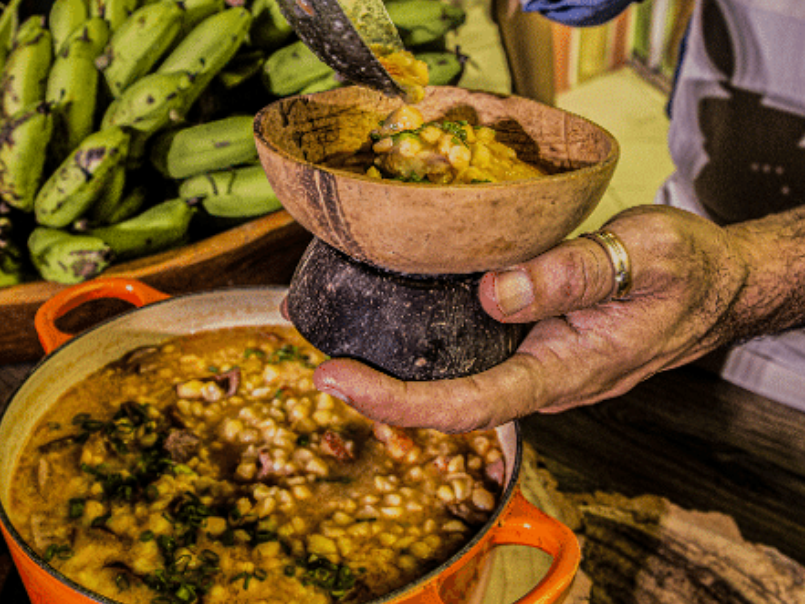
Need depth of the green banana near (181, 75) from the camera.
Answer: 19.7 inches.
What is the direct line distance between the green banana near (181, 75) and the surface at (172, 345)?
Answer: 6.9 inches.
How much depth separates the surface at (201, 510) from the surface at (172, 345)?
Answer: 2.9 inches.
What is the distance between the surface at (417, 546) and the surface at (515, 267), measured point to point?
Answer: 4.2 inches.
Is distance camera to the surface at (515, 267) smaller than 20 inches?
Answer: Yes.
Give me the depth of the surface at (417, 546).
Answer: 12.4 inches.
